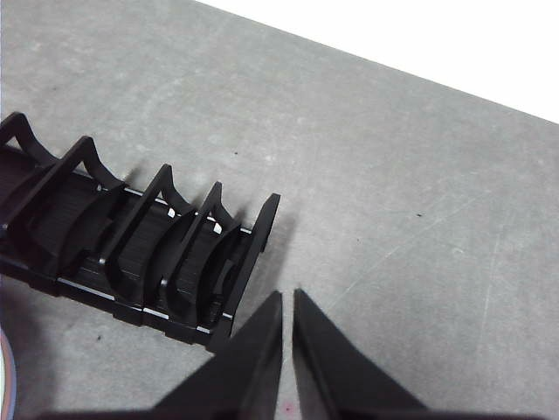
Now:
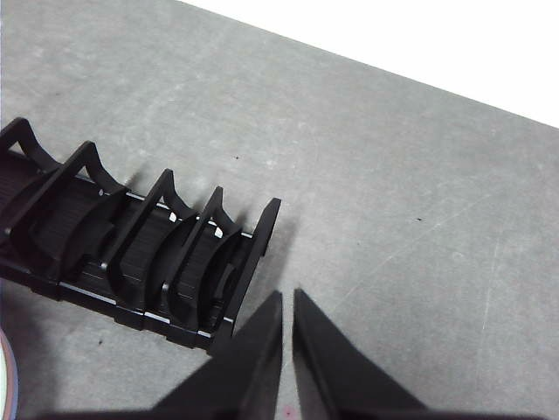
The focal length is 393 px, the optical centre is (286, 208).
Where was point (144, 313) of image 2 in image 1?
[143, 309]
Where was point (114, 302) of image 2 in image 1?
[113, 298]
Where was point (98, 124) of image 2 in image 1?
[96, 119]
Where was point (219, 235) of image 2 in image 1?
[218, 231]
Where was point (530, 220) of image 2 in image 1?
[530, 216]
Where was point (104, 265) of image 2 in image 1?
[102, 261]
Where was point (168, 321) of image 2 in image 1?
[166, 317]
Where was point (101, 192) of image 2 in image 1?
[99, 188]
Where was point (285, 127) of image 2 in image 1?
[284, 122]
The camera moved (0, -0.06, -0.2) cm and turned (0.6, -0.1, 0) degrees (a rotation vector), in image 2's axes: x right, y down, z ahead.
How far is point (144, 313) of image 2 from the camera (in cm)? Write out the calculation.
Same point in image 1: (143, 309)
Lens distortion: small
Without the rotation = (143, 309) rotated by (-0.6, 0.1, 0) degrees = (143, 313)
Disparity in x = 143 - 144 = -1 px, too small to triangulate
Depth by eye ≈ 31.6 cm
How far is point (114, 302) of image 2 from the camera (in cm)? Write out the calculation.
Same point in image 1: (113, 298)
Lens distortion: small
Without the rotation = (113, 298) rotated by (-0.6, 0.1, 0) degrees = (113, 302)
Disparity in x = 113 - 114 = -1 px, too small to triangulate
Depth by eye ≈ 31.5 cm
